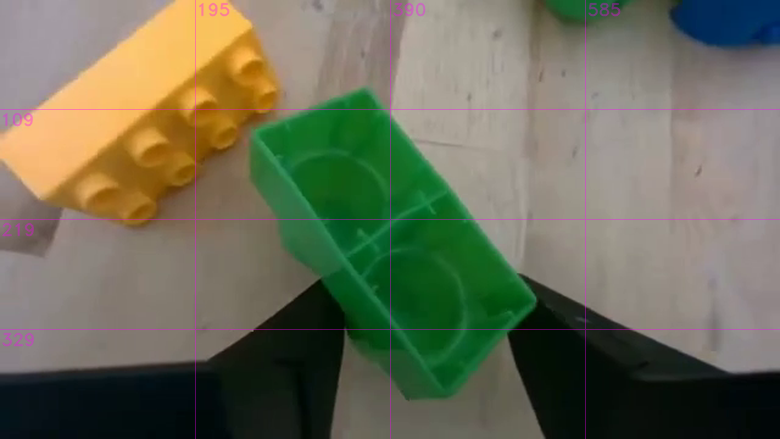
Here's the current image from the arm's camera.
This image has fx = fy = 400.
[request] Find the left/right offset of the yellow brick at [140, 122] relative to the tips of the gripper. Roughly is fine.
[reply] My estimate is 7 cm left.
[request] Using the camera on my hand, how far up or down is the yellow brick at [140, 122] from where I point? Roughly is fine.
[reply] A correction of 4 cm up.
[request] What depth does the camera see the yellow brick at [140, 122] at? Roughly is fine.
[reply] Estimated at 9 cm.
